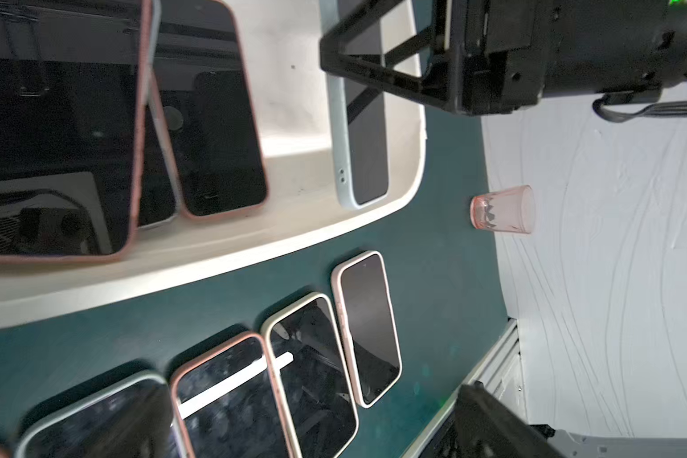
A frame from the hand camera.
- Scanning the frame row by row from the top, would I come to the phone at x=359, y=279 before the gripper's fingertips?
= Yes.
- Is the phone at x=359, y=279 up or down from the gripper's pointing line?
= Down.
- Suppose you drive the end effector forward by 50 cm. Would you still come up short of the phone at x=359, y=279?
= No.
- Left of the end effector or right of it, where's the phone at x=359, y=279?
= right
